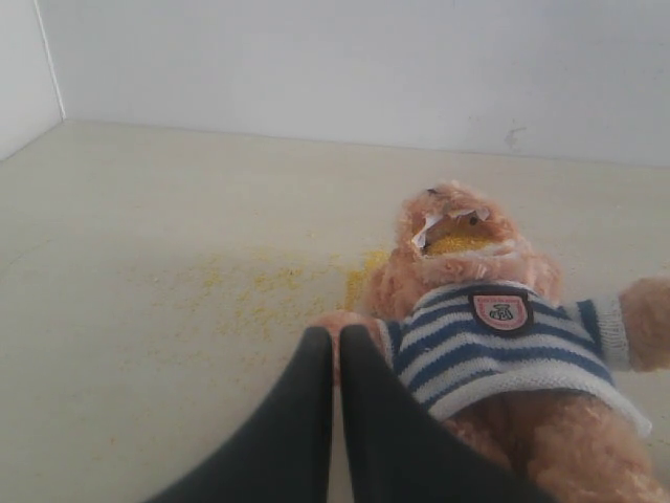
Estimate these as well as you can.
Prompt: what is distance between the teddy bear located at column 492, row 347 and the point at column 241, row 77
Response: Around 19.6 inches

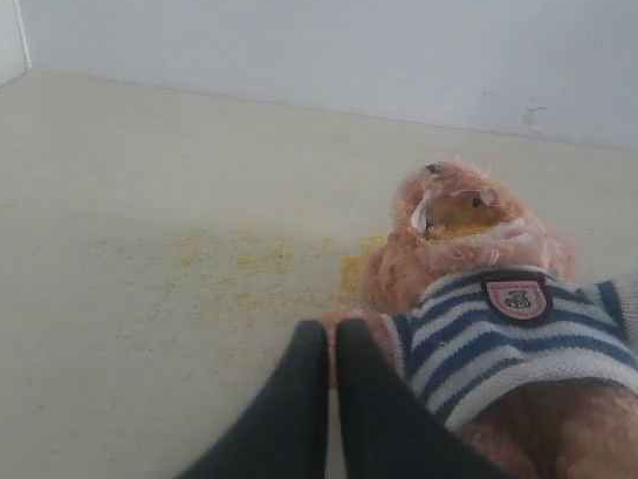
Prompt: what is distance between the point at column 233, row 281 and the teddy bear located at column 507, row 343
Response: Around 8.2 inches

